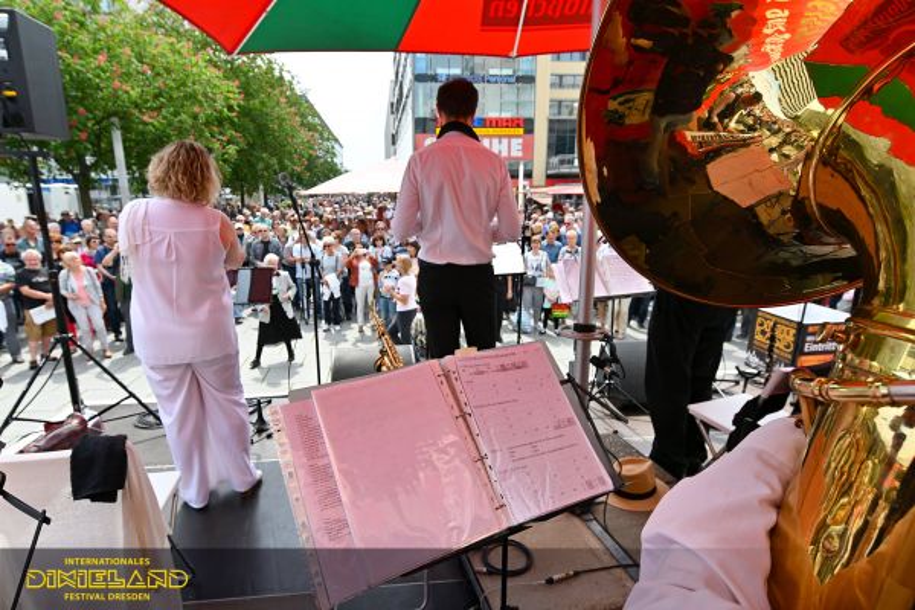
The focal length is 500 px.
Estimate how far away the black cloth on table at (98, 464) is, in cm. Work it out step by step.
Edge pixels: (98, 434), (98, 502)
Actual size across the line of sight ≈ 20.2 cm
Apparent size = 502 − 434 = 68 px
Distance = focal length × actual size ÷ apparent size = 500 × 20.2 ÷ 68 = 148.5 cm
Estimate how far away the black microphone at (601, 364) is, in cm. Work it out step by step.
Edge pixels: (590, 360), (615, 364)
Actual size across the line of sight ≈ 20.3 cm
Apparent size = √((615 − 590)² + (364 − 360)²) = 25 px
Distance = focal length × actual size ÷ apparent size = 500 × 20.3 ÷ 25 = 406.0 cm
